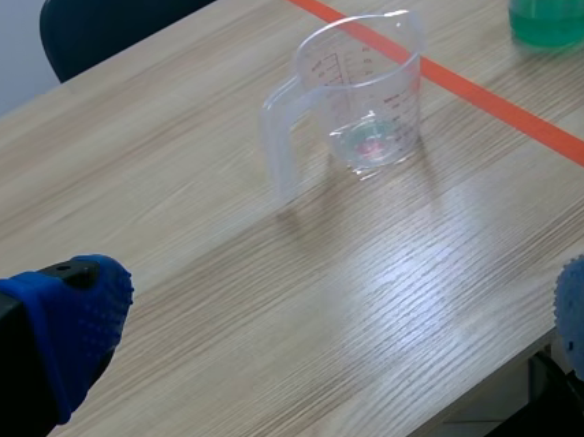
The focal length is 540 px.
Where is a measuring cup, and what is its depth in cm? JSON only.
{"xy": [361, 93], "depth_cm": 35.7}
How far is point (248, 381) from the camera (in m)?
0.332
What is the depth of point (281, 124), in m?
0.376
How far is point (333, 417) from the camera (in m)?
0.304
